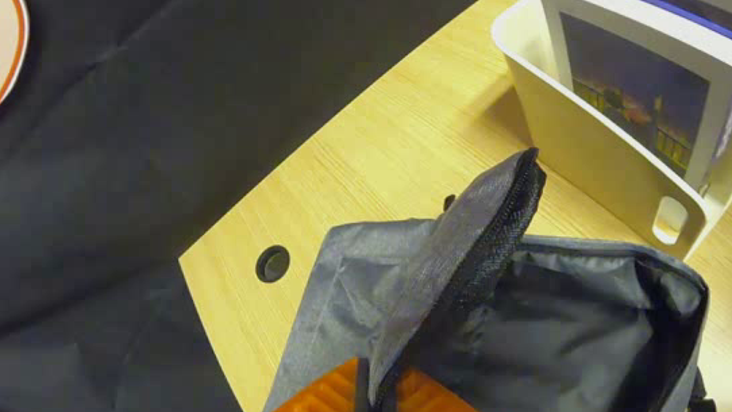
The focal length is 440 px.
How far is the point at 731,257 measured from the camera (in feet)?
1.05

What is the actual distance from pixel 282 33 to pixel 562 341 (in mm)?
494

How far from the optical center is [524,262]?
386 mm

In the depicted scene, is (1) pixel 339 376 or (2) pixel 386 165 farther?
(2) pixel 386 165

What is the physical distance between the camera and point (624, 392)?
0.975 feet

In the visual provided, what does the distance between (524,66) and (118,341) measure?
0.77m

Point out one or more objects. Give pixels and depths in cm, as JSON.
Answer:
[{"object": "wooden table", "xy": [380, 154], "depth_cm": 59.2}, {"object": "grey schoolbag", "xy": [569, 330], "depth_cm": 35.1}, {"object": "white bookshelf", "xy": [596, 141], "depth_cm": 32.7}]

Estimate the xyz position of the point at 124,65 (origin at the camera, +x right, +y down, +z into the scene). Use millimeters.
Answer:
(-261, -169, 390)

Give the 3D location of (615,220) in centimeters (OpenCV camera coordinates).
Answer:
(27.0, 2.1, 41.2)

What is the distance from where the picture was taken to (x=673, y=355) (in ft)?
0.88

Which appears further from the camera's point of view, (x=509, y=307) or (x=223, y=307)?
(x=223, y=307)

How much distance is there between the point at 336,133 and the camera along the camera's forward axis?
64.4cm

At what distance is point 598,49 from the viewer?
276 mm

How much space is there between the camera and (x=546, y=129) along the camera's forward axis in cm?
40.1

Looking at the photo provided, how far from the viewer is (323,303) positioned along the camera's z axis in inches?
18.28

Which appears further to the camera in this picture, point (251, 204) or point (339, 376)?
point (251, 204)

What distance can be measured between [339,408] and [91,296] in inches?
24.81

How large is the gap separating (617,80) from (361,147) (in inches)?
15.20
